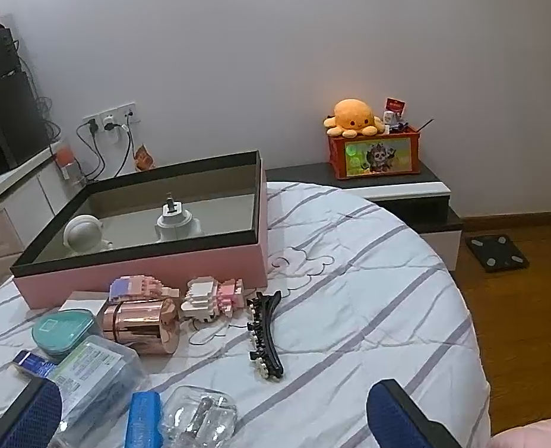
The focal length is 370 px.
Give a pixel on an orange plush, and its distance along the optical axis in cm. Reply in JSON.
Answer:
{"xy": [355, 118], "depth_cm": 123.1}

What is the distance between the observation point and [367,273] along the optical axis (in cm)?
33.2

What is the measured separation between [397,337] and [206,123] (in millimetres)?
1318

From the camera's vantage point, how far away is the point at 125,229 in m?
0.483

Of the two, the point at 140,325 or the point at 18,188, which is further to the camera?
the point at 18,188

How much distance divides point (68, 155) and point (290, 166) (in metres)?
0.926

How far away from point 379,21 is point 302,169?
0.703 m

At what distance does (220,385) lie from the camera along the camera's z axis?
239 millimetres

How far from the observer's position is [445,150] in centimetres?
149.1

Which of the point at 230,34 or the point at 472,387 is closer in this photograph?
the point at 472,387

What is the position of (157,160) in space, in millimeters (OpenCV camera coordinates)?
(-489, -279, 1480)

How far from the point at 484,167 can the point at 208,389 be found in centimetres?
170.8

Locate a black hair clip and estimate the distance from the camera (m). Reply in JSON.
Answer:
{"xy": [263, 336], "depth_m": 0.266}

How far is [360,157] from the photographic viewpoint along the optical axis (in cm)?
128.4

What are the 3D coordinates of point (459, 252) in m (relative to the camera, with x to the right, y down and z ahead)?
(0.839, 0.099, 1.506)

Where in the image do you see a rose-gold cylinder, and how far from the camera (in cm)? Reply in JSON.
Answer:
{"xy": [139, 326], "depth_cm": 25.9}

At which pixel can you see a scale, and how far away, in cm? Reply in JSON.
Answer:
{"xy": [496, 252], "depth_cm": 146.3}

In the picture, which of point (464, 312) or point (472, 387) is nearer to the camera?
point (472, 387)

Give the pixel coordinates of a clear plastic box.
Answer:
[94,388]

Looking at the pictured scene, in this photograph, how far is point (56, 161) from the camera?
131.6cm

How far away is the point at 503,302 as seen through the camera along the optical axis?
1.211 metres

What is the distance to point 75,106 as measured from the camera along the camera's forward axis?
1.344 meters

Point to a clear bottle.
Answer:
[200, 420]
